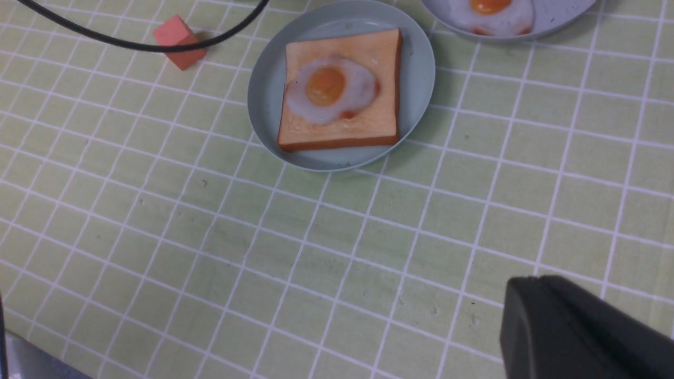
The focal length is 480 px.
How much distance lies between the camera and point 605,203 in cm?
37.3

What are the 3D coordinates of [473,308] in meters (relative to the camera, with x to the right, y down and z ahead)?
(0.099, 0.086, 0.373)

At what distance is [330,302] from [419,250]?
3.46 inches

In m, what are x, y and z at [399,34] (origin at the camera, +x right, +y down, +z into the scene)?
(0.050, -0.156, 0.455)

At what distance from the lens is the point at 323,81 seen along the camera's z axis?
45.1 centimetres

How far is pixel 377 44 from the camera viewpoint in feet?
1.50

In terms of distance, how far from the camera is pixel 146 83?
1.798ft

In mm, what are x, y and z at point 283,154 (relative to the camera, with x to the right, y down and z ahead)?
(-61, -42, 457)

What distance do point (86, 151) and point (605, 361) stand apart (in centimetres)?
57.3

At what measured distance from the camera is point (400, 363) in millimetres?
373

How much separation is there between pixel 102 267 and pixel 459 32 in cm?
41.3

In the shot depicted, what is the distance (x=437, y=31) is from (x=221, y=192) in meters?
0.26

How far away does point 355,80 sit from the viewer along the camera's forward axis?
446 millimetres

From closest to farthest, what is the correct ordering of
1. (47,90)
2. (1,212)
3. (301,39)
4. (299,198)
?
(299,198), (301,39), (1,212), (47,90)

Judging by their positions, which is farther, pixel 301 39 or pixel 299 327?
pixel 301 39

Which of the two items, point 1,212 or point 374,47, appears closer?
point 374,47

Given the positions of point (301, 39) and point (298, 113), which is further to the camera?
point (301, 39)

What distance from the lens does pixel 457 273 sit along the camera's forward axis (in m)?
0.39

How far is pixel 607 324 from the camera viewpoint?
83 millimetres

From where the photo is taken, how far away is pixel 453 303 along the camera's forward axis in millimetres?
378

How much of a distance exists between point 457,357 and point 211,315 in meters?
0.22

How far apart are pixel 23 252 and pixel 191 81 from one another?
256mm

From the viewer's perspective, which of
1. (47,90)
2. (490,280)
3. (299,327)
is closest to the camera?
(490,280)
